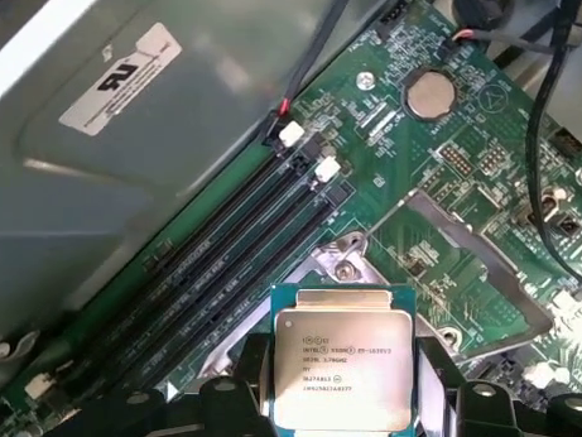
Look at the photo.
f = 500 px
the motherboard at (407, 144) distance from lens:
21.2 cm.
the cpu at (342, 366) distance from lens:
13.8 cm.
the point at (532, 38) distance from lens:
22.4 cm.
